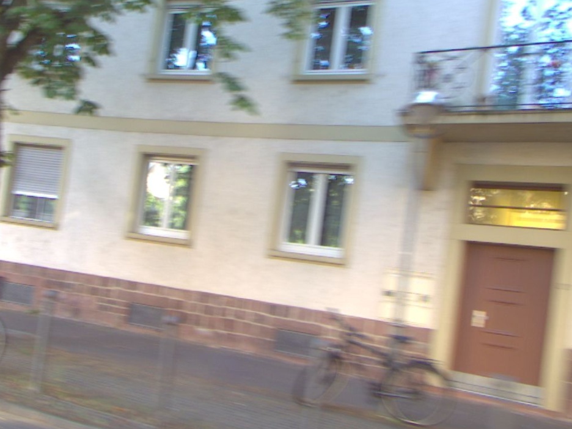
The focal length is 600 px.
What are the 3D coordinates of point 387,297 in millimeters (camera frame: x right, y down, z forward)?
(1624, 1297, 9795)

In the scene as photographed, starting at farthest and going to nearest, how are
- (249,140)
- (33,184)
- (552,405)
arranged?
(33,184) > (249,140) > (552,405)

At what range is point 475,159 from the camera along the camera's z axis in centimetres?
959

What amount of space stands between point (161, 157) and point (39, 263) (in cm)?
330

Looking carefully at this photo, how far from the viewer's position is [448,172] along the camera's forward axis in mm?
9735

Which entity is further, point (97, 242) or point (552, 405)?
point (97, 242)

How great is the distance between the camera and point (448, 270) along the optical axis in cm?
949

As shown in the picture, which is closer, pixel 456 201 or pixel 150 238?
pixel 456 201

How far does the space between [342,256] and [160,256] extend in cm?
352

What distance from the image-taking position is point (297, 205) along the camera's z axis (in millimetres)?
11356

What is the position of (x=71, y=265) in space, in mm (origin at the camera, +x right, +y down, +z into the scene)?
(-4321, 984, 11782)

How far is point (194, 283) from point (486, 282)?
16.5 feet

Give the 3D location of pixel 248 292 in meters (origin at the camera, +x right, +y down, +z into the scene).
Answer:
(-0.69, 1.35, 10.68)

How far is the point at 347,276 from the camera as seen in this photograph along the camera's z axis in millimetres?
10073

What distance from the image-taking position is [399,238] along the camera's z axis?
32.4 ft

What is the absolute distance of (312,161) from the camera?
10.6 m

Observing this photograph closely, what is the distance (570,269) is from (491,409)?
2.20 metres

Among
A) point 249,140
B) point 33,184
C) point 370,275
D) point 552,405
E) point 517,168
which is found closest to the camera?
point 552,405

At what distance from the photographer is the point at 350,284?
10.0 meters

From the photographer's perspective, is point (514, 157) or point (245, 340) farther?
point (245, 340)

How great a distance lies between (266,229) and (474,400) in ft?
14.2

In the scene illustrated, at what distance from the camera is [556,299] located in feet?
28.9

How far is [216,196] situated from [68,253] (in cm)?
334
